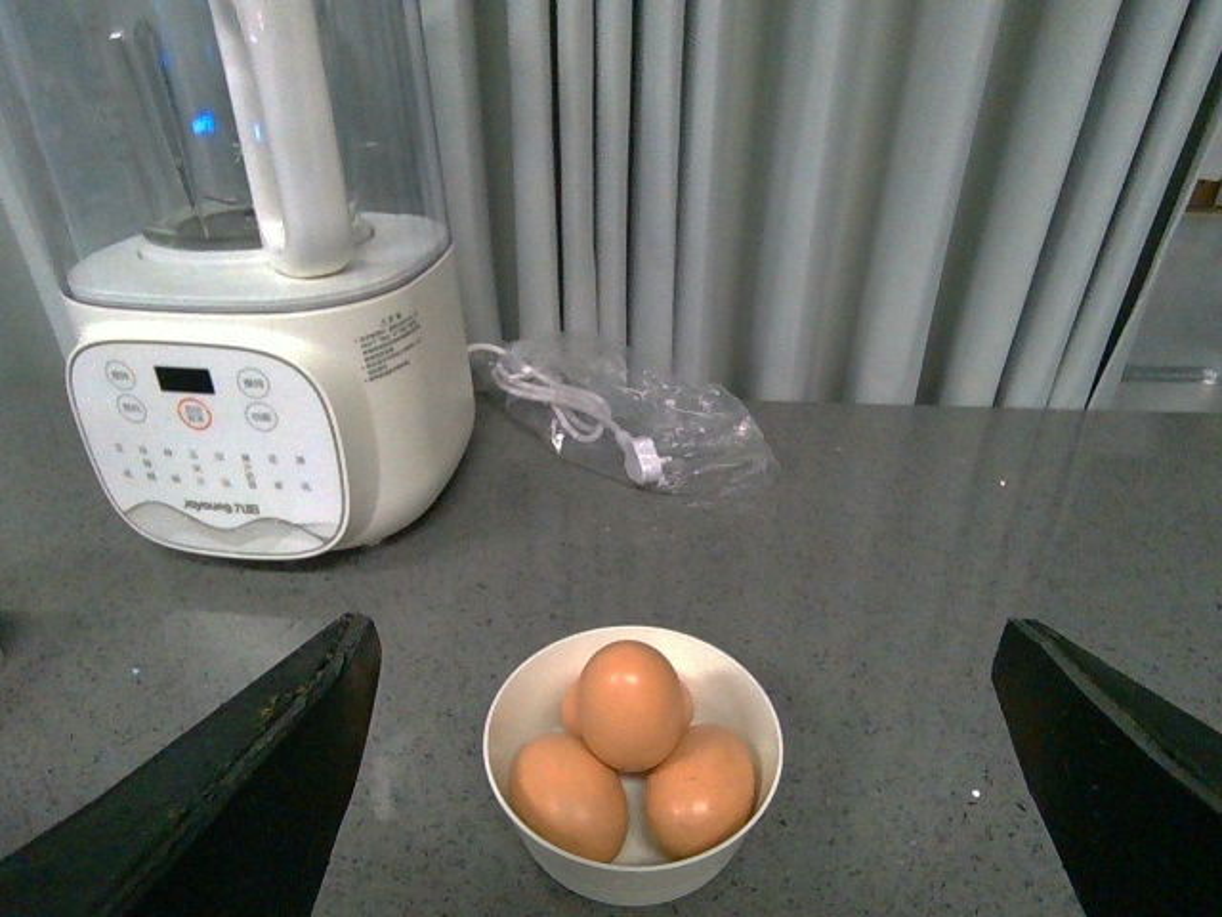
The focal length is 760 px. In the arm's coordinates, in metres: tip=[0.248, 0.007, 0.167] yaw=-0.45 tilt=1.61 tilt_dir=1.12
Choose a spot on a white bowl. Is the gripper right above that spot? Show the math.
White bowl: pixel (638, 870)
Where the gripper would land: below the picture
Error right in the picture ≈ -0.004 m
Error up in the picture ≈ 0.084 m
Picture right, in the arm's axes = (cos(yaw), sin(yaw)) = (cos(-0.45), sin(-0.45)) = (0.900, -0.435)
Picture up, in the arm's axes = (-sin(yaw), cos(yaw)) = (0.435, 0.900)
Move = error right * picture right + error up * picture up = -0.004 * (0.900, -0.435) + 0.084 * (0.435, 0.900) = (0.033, 0.077) m
New position = tip + move = (0.248, 0.007) + (0.033, 0.077) = (0.281, 0.084) m
Length of the move = sqrt(0.033^2 + 0.077^2) = 0.084 m
Lined up (within 0.02 m)? 0.084 >= 0.02, so no
